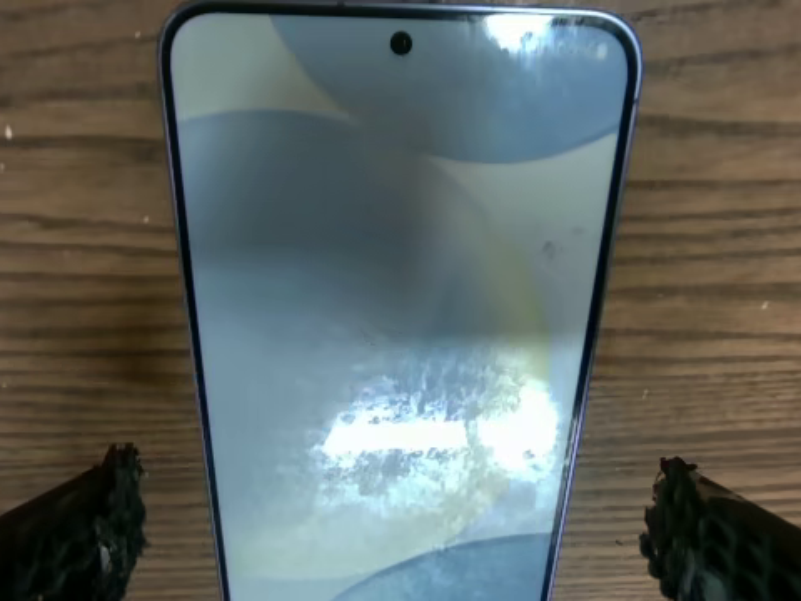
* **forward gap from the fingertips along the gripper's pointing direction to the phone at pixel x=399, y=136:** 2.1 cm
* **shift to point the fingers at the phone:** right by 0.0 cm, up by 5.7 cm
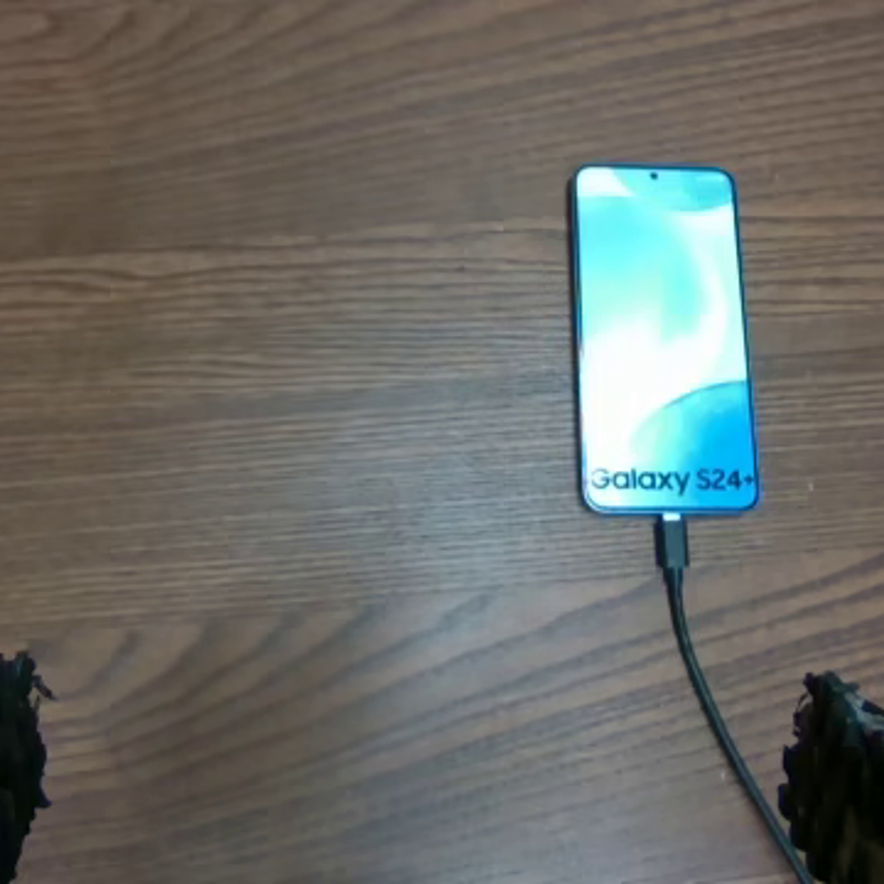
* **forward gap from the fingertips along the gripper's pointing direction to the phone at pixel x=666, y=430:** 23.6 cm
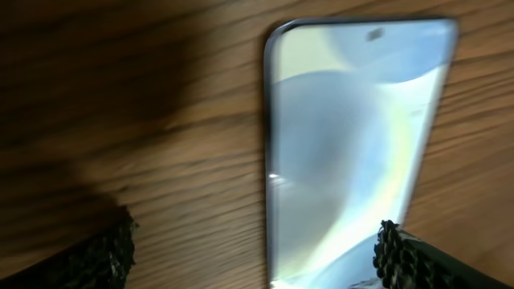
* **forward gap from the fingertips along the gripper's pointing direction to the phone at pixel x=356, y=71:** 2.8 cm
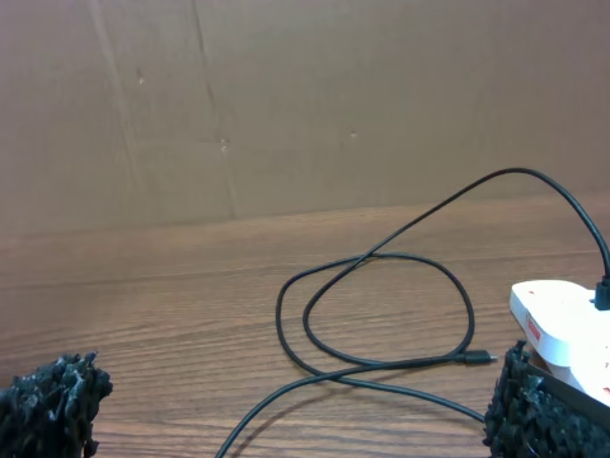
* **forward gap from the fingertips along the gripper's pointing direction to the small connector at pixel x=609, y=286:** 16.2 cm
